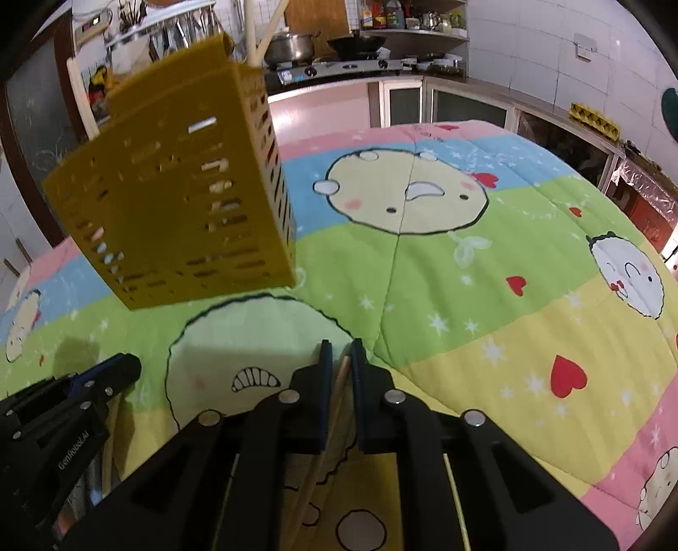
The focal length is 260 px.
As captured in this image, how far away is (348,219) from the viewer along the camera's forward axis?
19.5cm

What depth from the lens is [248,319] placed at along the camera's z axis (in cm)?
14.5

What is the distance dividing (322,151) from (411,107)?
1274 mm

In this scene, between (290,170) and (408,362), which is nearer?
(408,362)

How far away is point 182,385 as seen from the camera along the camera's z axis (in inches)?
4.65

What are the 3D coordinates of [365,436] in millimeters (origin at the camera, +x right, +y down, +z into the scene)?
(7, 44, 64)

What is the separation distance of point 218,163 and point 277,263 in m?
0.068

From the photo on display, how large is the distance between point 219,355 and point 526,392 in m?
0.163

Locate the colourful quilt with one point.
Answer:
(487, 297)

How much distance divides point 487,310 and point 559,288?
0.062m

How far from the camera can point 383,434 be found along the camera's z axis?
0.209 feet

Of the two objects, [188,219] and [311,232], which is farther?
[311,232]

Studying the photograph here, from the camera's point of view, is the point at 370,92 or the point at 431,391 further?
the point at 370,92

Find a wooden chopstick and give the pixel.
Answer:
[337,400]

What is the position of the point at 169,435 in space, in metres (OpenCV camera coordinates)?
(-0.091, 0.084, 0.099)

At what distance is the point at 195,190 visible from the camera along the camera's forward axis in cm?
10.9

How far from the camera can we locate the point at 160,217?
0.376 feet

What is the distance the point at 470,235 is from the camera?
0.542 feet

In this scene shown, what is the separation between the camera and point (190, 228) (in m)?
0.124
